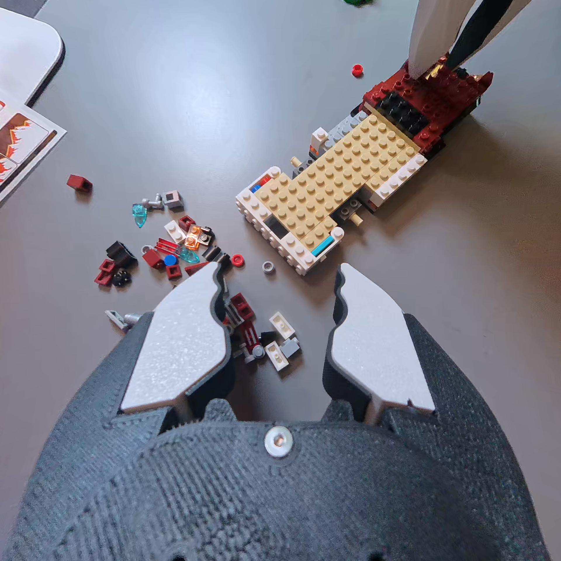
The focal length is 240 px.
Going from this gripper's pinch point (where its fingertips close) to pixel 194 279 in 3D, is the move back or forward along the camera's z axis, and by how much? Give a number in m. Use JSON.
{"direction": "back", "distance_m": 0.035}

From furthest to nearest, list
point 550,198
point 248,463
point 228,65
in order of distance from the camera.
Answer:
point 228,65 → point 550,198 → point 248,463

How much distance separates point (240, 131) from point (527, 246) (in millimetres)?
216

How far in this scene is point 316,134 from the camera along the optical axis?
0.154 meters

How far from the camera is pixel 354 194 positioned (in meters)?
0.160

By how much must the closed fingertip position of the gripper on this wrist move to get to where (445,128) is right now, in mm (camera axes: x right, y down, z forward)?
(105, -88, 6)

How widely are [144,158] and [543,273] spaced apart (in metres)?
0.286

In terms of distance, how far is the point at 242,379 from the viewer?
0.145m

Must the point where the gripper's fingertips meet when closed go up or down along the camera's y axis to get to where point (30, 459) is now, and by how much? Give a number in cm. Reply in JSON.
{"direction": "down", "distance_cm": 11.3}

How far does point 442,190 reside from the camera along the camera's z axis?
16.7cm

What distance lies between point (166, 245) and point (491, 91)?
0.883 ft

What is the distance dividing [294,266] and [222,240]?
0.053 m

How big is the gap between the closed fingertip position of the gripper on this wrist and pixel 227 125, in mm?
121

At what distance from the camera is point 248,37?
19.3cm

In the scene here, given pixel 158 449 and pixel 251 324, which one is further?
pixel 251 324

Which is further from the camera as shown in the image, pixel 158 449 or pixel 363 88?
pixel 363 88

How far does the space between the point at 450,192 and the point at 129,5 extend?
0.304 metres

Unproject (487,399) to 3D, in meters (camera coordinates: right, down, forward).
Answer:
(0.124, 0.071, 0.141)

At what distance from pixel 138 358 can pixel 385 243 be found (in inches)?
6.03

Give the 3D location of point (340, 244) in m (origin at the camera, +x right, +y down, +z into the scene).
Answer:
(0.041, -0.024, 0.160)

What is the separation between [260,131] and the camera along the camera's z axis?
6.98 inches

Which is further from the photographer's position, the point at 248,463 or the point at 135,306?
the point at 135,306

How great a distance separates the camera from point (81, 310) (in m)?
0.153

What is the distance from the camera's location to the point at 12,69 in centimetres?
18.4

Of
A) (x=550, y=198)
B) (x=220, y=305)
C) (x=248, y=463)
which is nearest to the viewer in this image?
(x=248, y=463)

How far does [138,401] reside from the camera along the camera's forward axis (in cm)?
6.0

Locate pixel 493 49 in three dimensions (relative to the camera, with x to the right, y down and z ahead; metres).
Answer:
(0.170, -0.184, 0.188)
